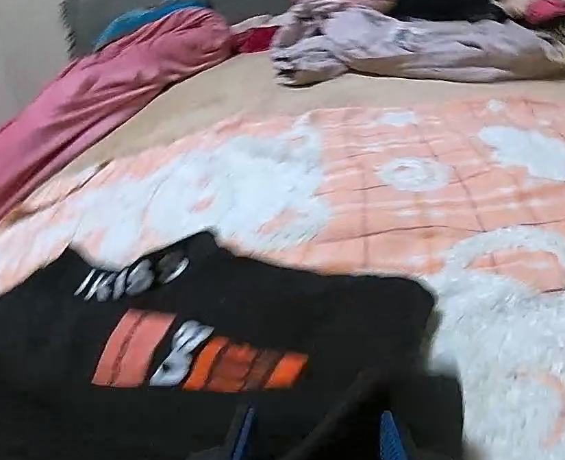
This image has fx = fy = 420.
the spot at pixel x=345, y=136 camera depth (cm)	46
more distant of the black T-shirt @ x=160, y=344 / the spot at pixel x=27, y=199	spot at pixel x=27, y=199
real distance the spot at pixel x=396, y=74 to the black T-shirt @ x=160, y=344 (cm)	65
range the spot at pixel x=27, y=199 to the spot at pixel x=253, y=7 (cm)	143
lens-to-spot at pixel x=251, y=67 distance (cm)	117
the spot at pixel x=251, y=67 distance from the spot at pixel x=75, y=121 (cm)	53
